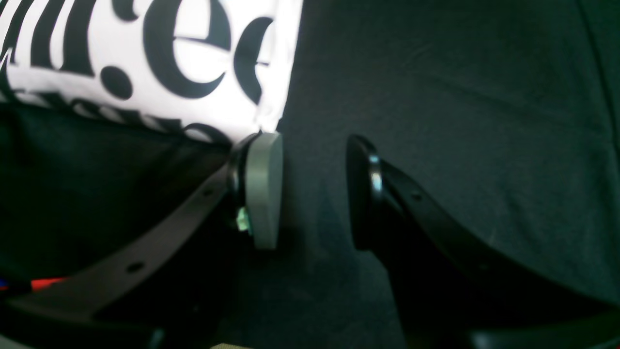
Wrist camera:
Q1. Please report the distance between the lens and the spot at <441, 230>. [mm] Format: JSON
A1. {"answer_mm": 67}

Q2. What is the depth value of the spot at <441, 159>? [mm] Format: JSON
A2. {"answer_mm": 193}

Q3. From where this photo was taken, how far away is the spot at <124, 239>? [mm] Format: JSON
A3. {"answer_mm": 185}

